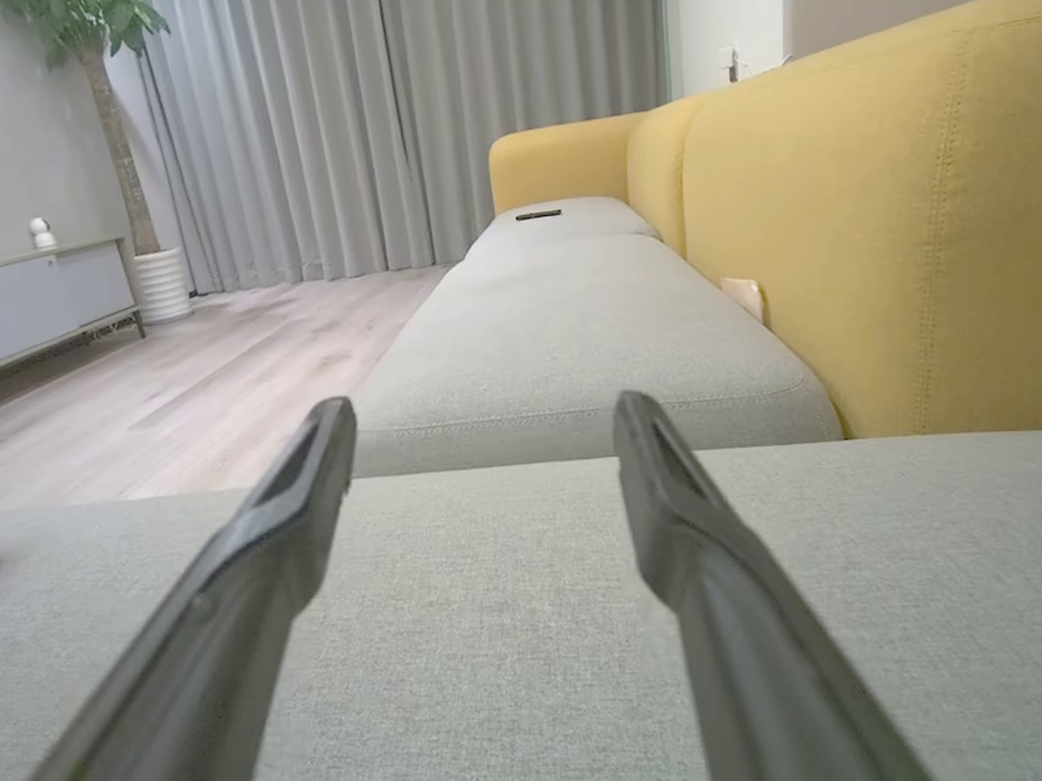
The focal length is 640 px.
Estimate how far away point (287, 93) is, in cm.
369.6
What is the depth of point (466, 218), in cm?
384.0
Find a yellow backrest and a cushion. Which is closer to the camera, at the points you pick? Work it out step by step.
Yellow backrest: pixel (987, 186), depth: about 50.5 cm
Cushion: pixel (559, 323), depth: about 86.5 cm
Depths: 50.5 < 86.5
Closer to the camera: yellow backrest
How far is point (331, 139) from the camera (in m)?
3.758
